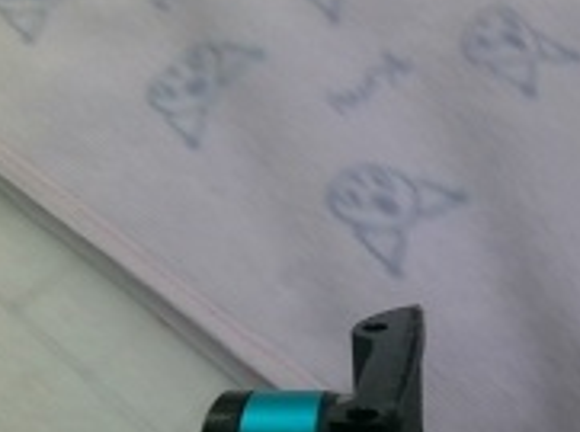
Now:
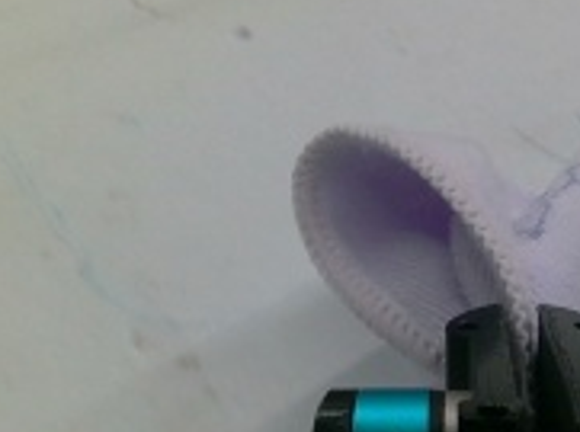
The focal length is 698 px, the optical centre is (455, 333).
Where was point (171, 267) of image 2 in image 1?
out of view
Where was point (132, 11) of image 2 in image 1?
out of view
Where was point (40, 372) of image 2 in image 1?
out of view
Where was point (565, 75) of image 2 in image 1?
out of view
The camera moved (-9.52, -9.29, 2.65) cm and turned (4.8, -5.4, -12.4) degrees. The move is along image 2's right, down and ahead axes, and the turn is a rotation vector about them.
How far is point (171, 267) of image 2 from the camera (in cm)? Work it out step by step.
In image 1: out of view, so can't triangulate
Estimated depth ≈ 18.7 cm
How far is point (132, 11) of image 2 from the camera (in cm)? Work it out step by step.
In image 1: out of view, so can't triangulate
Estimated depth ≈ 25.9 cm
